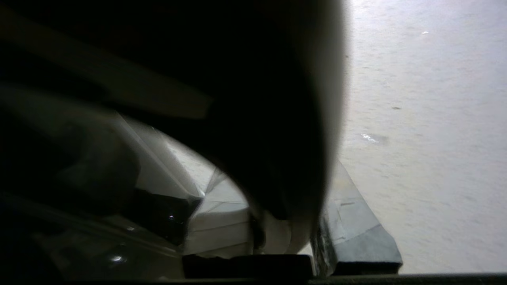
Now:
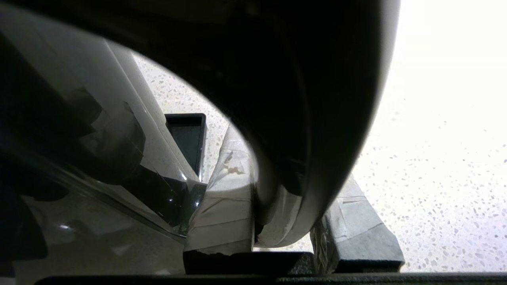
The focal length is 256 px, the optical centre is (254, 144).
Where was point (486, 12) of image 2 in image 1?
out of view
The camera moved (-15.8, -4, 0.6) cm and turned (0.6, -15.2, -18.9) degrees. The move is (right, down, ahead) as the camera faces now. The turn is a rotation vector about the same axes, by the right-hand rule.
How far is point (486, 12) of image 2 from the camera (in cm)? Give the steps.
Same point in image 1: out of view, so can't triangulate
Depth by eye ≈ 30.6 cm
